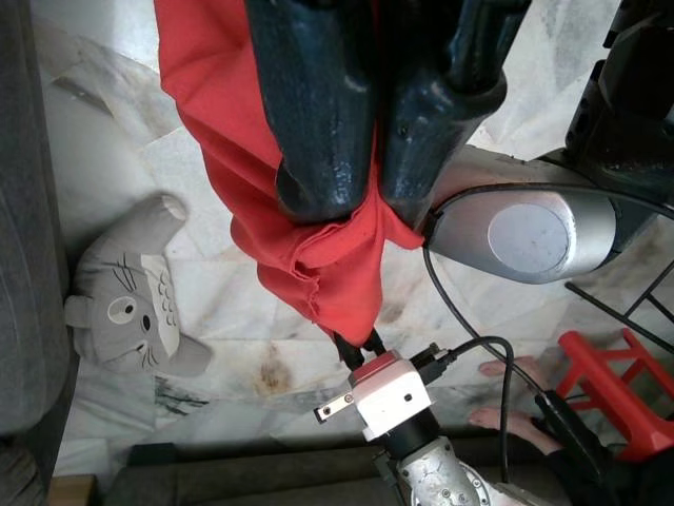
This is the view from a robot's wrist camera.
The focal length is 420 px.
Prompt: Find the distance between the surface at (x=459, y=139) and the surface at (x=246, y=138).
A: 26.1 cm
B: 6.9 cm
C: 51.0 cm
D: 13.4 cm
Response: B

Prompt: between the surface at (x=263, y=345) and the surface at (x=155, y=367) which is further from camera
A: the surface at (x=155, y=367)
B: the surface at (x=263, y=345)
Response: B

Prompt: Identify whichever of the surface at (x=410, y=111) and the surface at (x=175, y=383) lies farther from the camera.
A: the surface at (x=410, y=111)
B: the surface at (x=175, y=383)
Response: B

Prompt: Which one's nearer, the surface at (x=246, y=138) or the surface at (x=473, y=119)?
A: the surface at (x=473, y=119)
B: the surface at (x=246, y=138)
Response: A

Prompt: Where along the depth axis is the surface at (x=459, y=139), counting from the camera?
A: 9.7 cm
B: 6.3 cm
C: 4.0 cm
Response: B

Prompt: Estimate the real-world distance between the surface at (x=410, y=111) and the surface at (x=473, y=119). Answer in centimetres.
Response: 0.9 cm.

